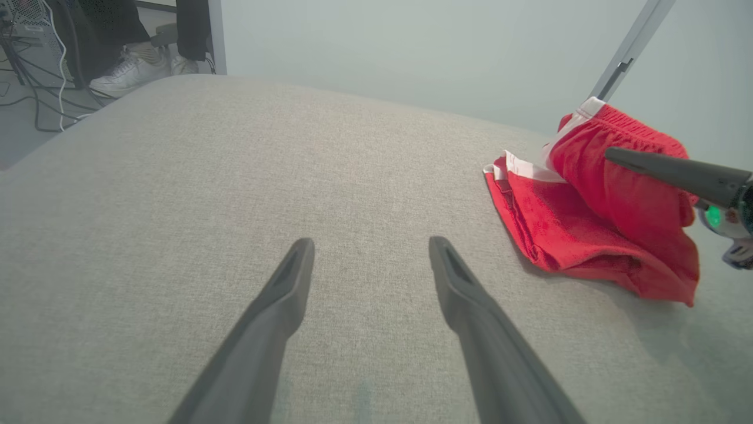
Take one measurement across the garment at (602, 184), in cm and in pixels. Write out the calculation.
True size ≈ 14.0 cm
Edges: (577, 278), (622, 112)
Size in the image = √((622 − 577)² + (278 − 112)²) = 172 px
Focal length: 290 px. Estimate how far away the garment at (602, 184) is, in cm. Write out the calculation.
Depth = focal length × true size / size in the image = 290 × 14.0 / 172 = 23.6 cm
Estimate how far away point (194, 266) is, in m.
0.185
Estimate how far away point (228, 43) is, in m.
0.689
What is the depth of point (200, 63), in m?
1.128
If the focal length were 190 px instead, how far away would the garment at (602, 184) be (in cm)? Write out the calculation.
Depth = focal length × true size / size in the image = 190 × 14.0 / 172 = 15.5 cm
